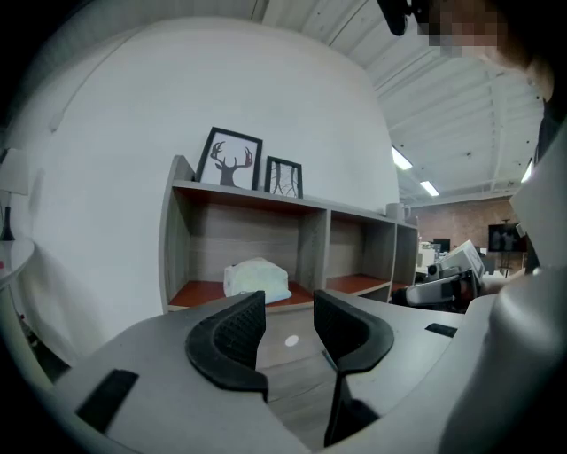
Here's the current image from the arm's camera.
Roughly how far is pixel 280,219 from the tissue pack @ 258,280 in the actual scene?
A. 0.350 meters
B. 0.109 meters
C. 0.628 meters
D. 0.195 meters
D
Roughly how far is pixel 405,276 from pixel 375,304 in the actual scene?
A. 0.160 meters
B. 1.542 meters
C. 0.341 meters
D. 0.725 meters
D
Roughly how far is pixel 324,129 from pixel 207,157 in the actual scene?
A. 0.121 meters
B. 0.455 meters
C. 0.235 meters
B
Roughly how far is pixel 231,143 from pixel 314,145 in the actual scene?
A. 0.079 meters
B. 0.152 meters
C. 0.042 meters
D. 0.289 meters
D
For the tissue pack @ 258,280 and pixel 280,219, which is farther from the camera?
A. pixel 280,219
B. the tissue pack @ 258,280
A
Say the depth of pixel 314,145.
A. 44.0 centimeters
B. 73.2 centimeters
A
